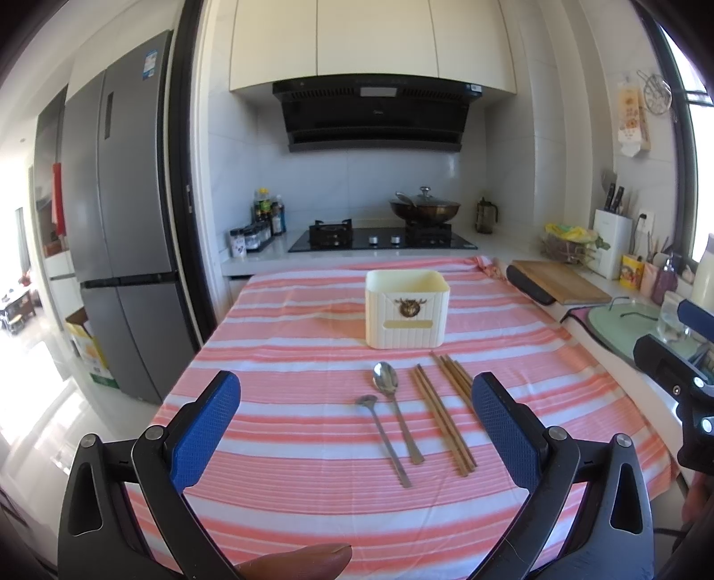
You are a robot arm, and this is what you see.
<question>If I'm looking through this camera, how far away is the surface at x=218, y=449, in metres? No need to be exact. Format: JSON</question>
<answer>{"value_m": 0.31}</answer>
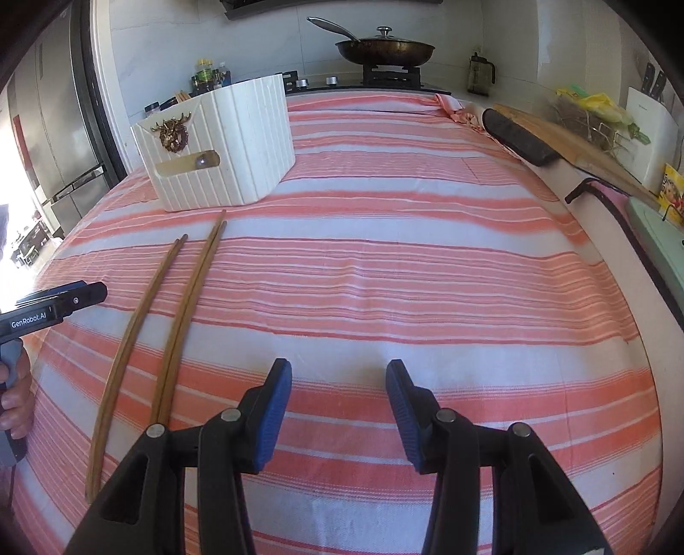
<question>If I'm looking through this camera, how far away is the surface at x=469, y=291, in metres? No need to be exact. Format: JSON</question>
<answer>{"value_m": 0.15}</answer>
